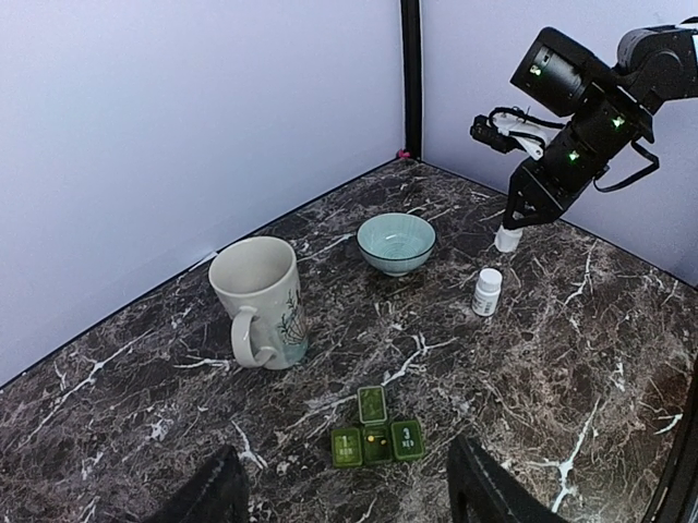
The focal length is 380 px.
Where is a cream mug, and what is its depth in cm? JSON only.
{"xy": [253, 277], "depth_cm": 41.4}
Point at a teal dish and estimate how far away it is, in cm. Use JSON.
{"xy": [396, 240], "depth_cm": 55.6}
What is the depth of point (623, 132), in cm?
24.5
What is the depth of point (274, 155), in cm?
65.0
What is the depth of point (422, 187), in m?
0.73
